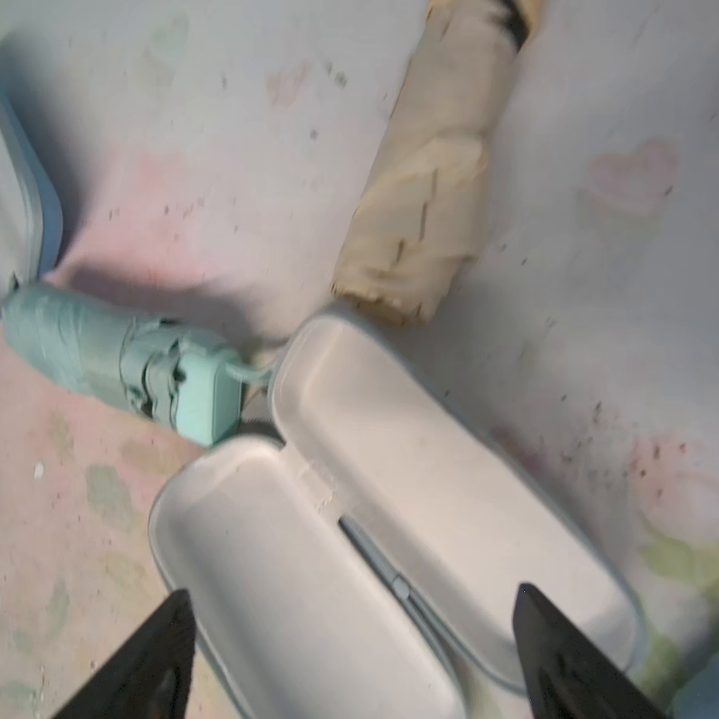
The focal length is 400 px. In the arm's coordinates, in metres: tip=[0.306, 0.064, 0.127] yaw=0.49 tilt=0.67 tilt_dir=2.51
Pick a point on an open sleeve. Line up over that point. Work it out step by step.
Open sleeve: pixel (386, 498)
Spot straight below the gripper: (421, 511)
Offset right in the image ≈ -0.018 m
Offset up in the image ≈ 0.005 m
Image right, in the arm's axes = (cos(yaw), sin(yaw)) = (cos(0.49), sin(0.49)) = (0.882, 0.471)
Image up, in the arm's axes = (-sin(yaw), cos(yaw)) = (-0.471, 0.882)
Move = offset right × image right + offset up × image up = -0.018 × (0.882, 0.471) + 0.005 × (-0.471, 0.882) = (-0.018, -0.004) m
Target = tip + move = (0.306, 0.064) + (-0.018, -0.004) = (0.288, 0.060) m
Length of the move = √((-0.018)² + (-0.004)²) = 0.018 m
Lined up before the move (within 0.02 m)? 0.018 < 0.02, so yes
